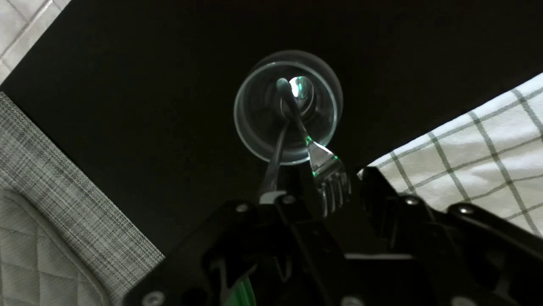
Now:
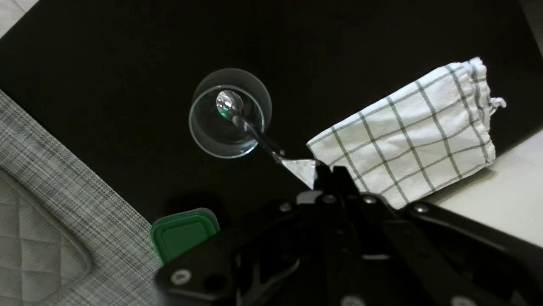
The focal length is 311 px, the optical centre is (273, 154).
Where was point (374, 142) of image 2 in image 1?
[451, 172]
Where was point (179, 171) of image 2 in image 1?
[203, 203]
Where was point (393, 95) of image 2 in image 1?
[479, 110]
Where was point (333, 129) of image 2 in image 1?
[393, 155]
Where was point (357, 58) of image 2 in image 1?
[426, 63]
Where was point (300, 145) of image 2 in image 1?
[350, 175]
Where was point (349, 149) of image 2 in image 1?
[415, 181]
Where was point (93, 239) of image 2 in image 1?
[111, 277]
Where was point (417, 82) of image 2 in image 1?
[516, 91]
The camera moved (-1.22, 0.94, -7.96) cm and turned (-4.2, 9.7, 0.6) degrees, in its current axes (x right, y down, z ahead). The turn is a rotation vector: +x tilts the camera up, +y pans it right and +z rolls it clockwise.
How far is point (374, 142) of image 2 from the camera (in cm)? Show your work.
In image 1: (451, 172)
Lens distortion: small
Corrected for the turn = (451, 172) rotated by (4.2, -9.7, -0.6) degrees = (387, 147)
Shift in x = 387 − 374 = 13 px
Pixels from centre = 387 − 273 = 114 px
Depth = (focal length × move right − pixels from centre × move ahead) ÷ shift = (311 × (-1.22) − 114 × (-7.96)) ÷ 13 = (-379.42 − (-907.44)) ÷ 13 = 528.02 ÷ 13 = 40.6 cm
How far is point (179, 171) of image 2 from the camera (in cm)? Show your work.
In image 1: (203, 203)
Lens distortion: small
Corrected for the turn = (203, 203) rotated by (4.2, -9.7, -0.6) degrees = (146, 183)
Shift in x = 146 − 179 = -33 px
Pixels from centre = 146 − 273 = -127 px
Depth = (focal length × move right − pixels from centre × move ahead) ÷ shift = (311 × (-1.22) − (-127) × (-7.96)) ÷ (-33) = (-379.42 − 1010.92) ÷ (-33) = -1390.34 ÷ (-33) = 42.1 cm
